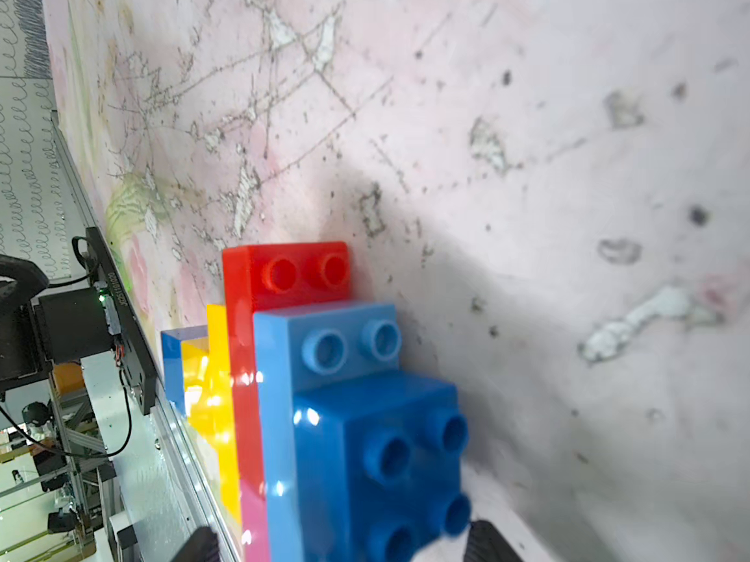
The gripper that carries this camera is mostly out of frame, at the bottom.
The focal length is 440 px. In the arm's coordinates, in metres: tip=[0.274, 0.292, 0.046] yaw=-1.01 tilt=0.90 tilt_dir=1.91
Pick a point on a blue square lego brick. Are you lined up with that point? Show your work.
Blue square lego brick: pixel (383, 426)
Going straight down, the gripper lands at: (339, 550)
Offset right in the picture ≈ 0.006 m
Offset up in the picture ≈ 0.028 m
Picture right, in the arm's axes = (cos(yaw), sin(yaw)) = (cos(-1.01), sin(-1.01)) = (0.532, -0.847)
Picture up, in the arm's axes = (-sin(yaw), cos(yaw)) = (0.847, 0.532)
Move = offset right × picture right + offset up × picture up = 0.006 × (0.532, -0.847) + 0.028 × (0.847, 0.532) = (0.027, 0.010) m
Goal = tip + move = (0.274, 0.292) + (0.027, 0.010) = (0.301, 0.302) m
Distance to move = √(0.027² + 0.010²) = 0.029 m
Lined up (within 0.02 m)? 0.029 ≥ 0.02, so no
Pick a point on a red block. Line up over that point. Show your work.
Red block: pixel (275, 274)
Going straight down, the gripper lands at: (339, 550)
Offset right in the picture ≈ -0.036 m
Offset up in the picture ≈ 0.048 m
Picture right, in the arm's axes = (cos(yaw), sin(yaw)) = (cos(-1.01), sin(-1.01)) = (0.532, -0.847)
Picture up, in the arm's axes = (-sin(yaw), cos(yaw)) = (0.847, 0.532)
Move = offset right × picture right + offset up × picture up = -0.036 × (0.532, -0.847) + 0.048 × (0.847, 0.532) = (0.022, 0.056) m
Goal = tip + move = (0.274, 0.292) + (0.022, 0.056) = (0.296, 0.348) m
Distance to move = √(0.022² + 0.056²) = 0.060 m
Already lined up (within 0.02 m)? 0.060 ≥ 0.02, so no
